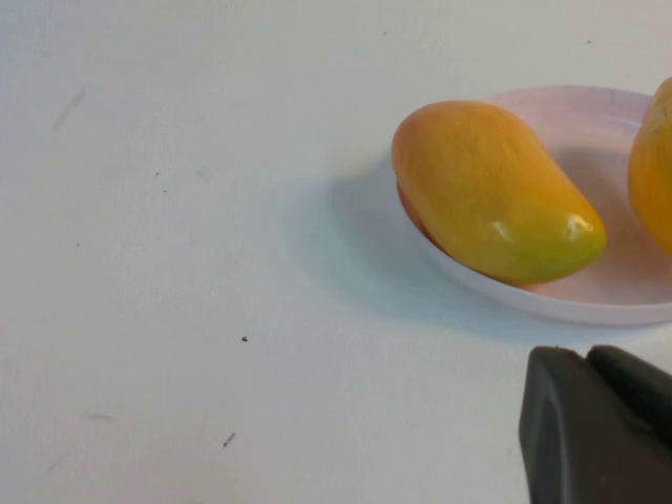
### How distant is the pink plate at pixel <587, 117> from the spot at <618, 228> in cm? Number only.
9.7

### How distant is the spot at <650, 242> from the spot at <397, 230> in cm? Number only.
12.2

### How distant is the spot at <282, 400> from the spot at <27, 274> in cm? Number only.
16.5

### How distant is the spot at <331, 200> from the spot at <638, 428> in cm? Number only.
28.8

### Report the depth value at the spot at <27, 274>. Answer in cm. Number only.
33.6

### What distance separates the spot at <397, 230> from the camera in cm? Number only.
33.7

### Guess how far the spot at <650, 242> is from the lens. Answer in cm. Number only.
31.0

